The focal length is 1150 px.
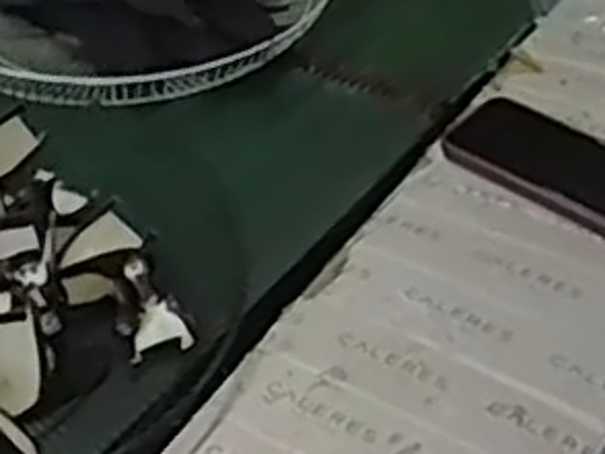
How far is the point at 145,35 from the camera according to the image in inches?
39.59

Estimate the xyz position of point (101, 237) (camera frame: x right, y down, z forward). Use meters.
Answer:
(-0.135, 0.007, 0.770)

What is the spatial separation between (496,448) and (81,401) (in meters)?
0.246

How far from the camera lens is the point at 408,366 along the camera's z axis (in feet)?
2.300

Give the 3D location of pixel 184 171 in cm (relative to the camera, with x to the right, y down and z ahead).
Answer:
(-9.6, -4.5, 93.1)

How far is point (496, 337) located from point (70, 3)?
0.523 m

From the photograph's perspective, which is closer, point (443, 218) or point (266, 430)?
point (266, 430)

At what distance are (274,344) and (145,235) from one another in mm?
132

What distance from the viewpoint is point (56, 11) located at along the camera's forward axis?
1039 mm

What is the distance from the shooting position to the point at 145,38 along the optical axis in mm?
1006

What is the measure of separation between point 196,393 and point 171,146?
1.040ft

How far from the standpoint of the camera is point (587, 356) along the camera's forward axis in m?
0.714

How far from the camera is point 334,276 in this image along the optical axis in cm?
76.0

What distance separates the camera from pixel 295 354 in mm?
705

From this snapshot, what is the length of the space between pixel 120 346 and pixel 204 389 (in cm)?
9.7

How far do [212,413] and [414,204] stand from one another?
22.9 cm

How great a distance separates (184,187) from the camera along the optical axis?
932 mm

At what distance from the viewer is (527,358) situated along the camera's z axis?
707mm

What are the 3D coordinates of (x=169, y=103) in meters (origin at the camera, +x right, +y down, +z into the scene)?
(-0.111, -0.104, 0.959)
